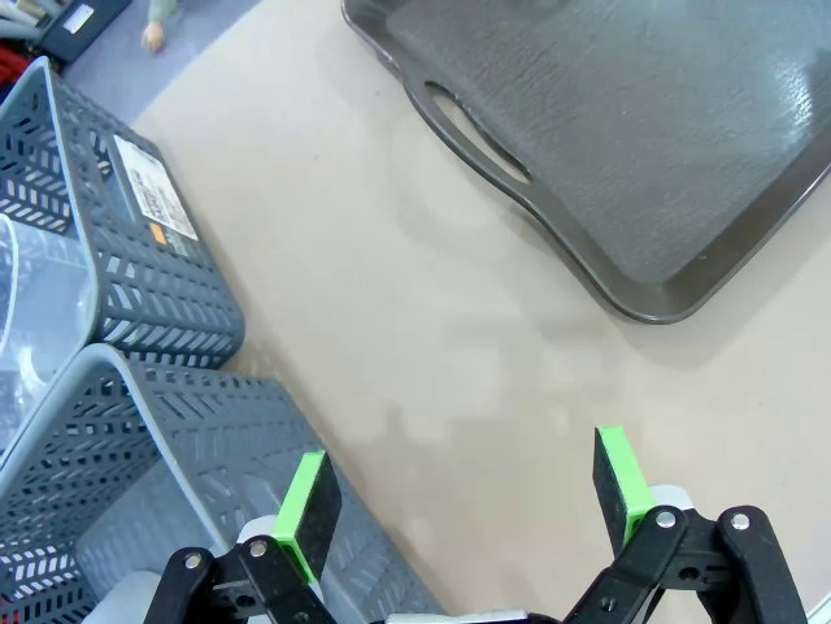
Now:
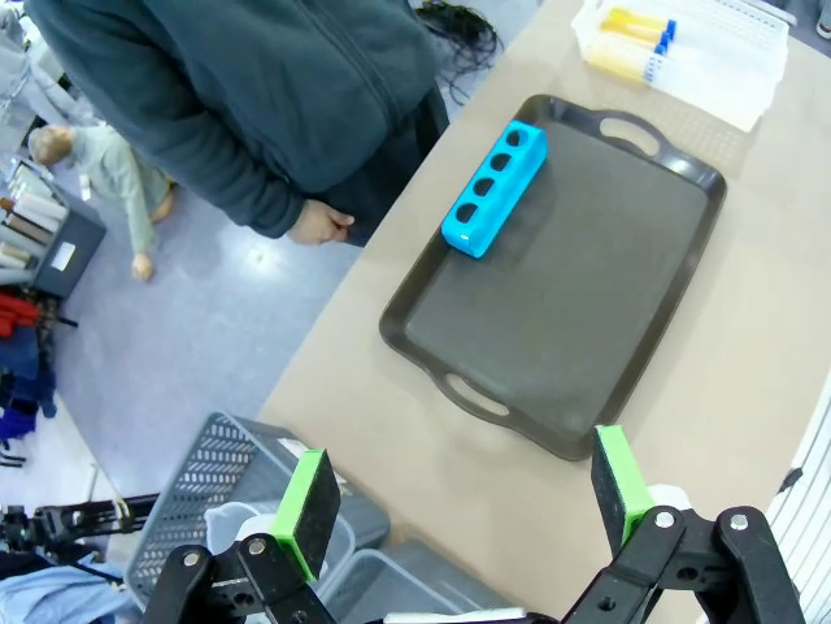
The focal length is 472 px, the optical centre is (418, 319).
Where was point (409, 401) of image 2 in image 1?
[350, 126]
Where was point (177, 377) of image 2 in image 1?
hidden
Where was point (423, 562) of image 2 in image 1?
[250, 424]
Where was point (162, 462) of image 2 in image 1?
hidden
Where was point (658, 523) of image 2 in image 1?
on the gripper
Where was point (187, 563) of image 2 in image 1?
on the gripper
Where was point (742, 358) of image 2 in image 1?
out of view
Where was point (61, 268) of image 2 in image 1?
[73, 30]
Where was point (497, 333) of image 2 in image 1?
[545, 56]
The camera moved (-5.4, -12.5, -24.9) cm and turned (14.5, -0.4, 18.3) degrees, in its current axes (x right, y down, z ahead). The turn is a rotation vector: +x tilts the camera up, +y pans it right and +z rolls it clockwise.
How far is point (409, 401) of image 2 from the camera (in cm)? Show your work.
In image 1: (350, 126)
Lens distortion: too large to triangulate
Depth ≈ 54.8 cm
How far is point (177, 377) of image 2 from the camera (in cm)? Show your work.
In image 1: hidden, so can't triangulate
Depth ≈ 181.2 cm
